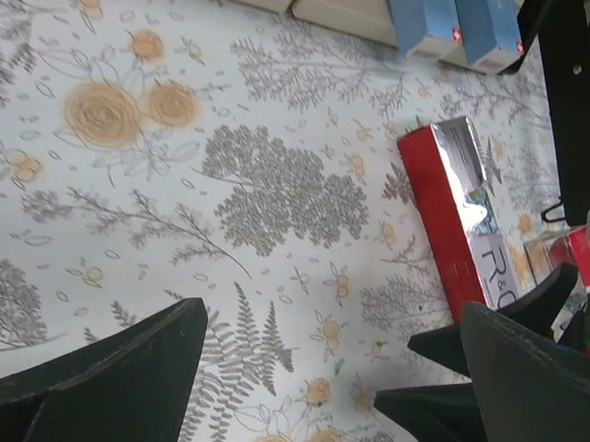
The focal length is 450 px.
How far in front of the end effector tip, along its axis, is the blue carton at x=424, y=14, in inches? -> 10.4 in
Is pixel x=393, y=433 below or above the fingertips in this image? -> below
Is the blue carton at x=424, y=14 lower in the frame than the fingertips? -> no
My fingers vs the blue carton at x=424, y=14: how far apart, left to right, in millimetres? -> right by 65 mm
